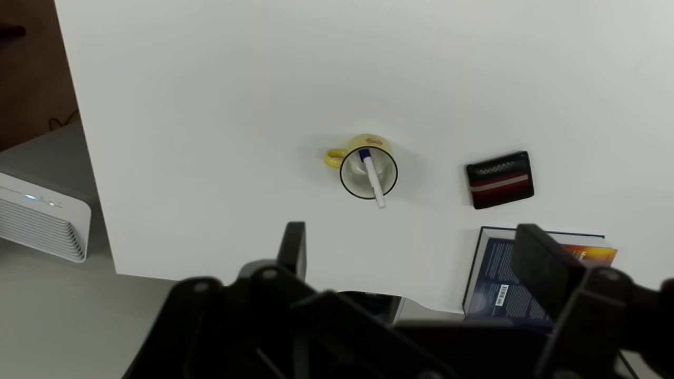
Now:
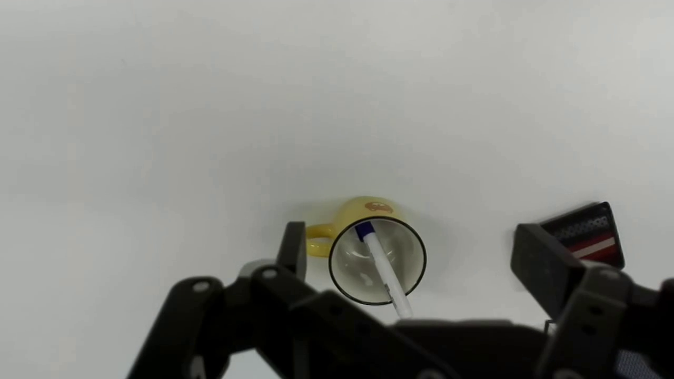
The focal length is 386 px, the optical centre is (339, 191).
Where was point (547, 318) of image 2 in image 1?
[481, 224]
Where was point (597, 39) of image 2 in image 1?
[528, 42]
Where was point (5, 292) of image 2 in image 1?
[143, 173]
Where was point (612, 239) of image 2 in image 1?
[526, 175]
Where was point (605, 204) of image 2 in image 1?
[525, 152]
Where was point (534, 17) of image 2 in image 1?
[486, 25]
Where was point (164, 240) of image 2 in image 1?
[240, 149]
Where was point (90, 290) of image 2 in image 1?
[194, 176]
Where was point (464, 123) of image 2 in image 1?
[435, 92]
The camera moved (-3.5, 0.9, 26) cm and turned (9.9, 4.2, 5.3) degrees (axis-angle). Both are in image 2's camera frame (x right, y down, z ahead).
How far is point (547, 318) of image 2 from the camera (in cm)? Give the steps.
Same point in image 1: (481, 224)
Lens distortion: small
Without the rotation = (481, 224) rotated by (-9.9, -4.2, -5.3) degrees = (459, 279)
Disparity in x = 459 − 547 = -88 px
Pixels from centre = 459 − 339 = 120 px
Depth = (focal length × move right − pixels from centre × move ahead) ÷ disparity = (386 × (-3.5) − 120 × 26) ÷ (-88) = (-1351 − 3120) ÷ (-88) = -4471 ÷ (-88) = 50.8 cm
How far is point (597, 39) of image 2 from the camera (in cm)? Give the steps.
Same point in image 1: (528, 42)
Lens distortion: small
Without the rotation = (528, 42) rotated by (-9.9, -4.2, -5.3) degrees = (475, 104)
Disparity in x = 475 − 597 = -122 px
Pixels from centre = 475 − 339 = 136 px
Depth = (focal length × move right − pixels from centre × move ahead) ÷ disparity = (386 × (-3.5) − 136 × 26) ÷ (-122) = (-1351 − 3536) ÷ (-122) = -4887 ÷ (-122) = 40.1 cm
